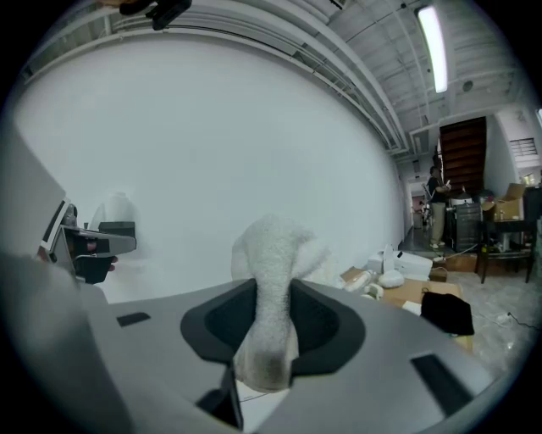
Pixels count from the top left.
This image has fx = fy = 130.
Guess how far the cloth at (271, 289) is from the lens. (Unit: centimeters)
approximately 10 centimeters
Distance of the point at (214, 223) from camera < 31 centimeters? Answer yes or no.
no
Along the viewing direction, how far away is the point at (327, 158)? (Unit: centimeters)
approximately 84 centimeters
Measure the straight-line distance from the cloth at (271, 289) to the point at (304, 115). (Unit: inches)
approximately 42 inches
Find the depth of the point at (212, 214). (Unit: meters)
approximately 0.46 meters
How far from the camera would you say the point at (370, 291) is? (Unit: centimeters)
approximately 56 centimeters
